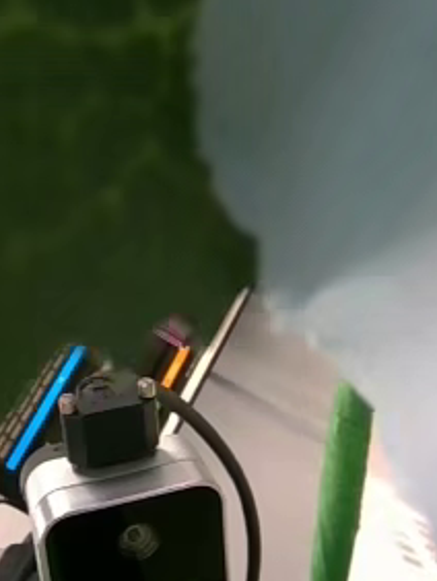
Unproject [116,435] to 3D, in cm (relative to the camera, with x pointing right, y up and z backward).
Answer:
(-2.8, -4.0, -22.2)

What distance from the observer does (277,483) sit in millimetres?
2522

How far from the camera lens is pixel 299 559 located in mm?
2604

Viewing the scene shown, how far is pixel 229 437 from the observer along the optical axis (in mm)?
2438

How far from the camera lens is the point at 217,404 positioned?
239.2 centimetres

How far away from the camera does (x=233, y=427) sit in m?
2.43

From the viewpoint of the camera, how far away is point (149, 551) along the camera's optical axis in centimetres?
20.6

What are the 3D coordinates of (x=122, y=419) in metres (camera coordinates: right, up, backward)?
(-0.026, -0.035, -0.222)

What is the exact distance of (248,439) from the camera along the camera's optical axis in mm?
2455

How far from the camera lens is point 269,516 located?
8.355 ft

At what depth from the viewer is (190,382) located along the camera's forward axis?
2.04m
